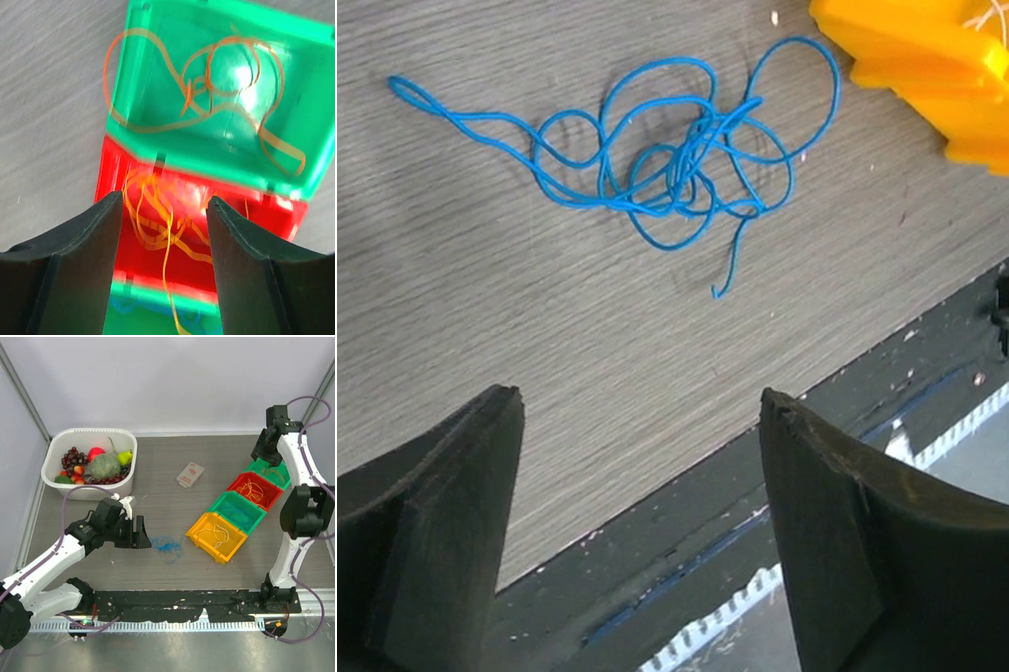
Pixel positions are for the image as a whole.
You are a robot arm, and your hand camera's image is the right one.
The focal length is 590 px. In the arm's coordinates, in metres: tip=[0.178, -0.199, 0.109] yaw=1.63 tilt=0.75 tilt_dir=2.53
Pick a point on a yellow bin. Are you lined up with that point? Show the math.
Yellow bin: at (952, 52)
Where the gripper would land if lowered vertically: (515, 307)
Gap right in the picture ~ 0.141 m
Gap up in the picture ~ 0.093 m
Picture right, in the arm's axes = (cos(yaw), sin(yaw)) = (cos(1.63), sin(1.63)) = (-0.059, 0.998)
Picture up, in the arm's axes = (-sin(yaw), cos(yaw)) = (-0.998, -0.059)
Move = gap right * picture right + gap up * picture up = 0.141 * (-0.059, 0.998) + 0.093 * (-0.998, -0.059) = (-0.101, 0.135) m
Target = tip + move = (0.178, -0.199) + (-0.101, 0.135) = (0.077, -0.064) m
Distance to move = sqrt((-0.101)**2 + 0.135**2) = 0.169 m
Lined up (within 0.02 m)? 0.169 >= 0.02, so no
